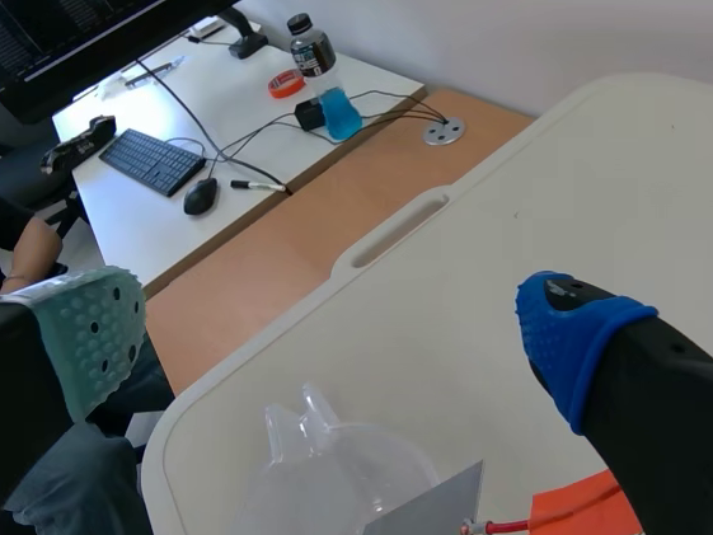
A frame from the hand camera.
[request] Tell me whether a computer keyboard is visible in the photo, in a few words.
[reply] Yes, it is.
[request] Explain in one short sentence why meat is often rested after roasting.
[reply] Resting lets the juices settle back through the meat, so less runs out when it is carved.
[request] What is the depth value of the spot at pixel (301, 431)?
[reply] 9.3in
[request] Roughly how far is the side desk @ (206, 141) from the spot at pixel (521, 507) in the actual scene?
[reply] 41.5in
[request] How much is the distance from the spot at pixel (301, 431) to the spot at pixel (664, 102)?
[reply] 15.7in
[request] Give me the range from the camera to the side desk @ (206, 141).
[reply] 44.5in
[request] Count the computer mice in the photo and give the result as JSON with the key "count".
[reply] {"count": 1}
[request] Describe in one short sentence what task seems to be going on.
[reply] A two-fingered gripper seems to be working over a pale table holding a clear plastic item and a flat grey piece, though the exact task isn't clear.
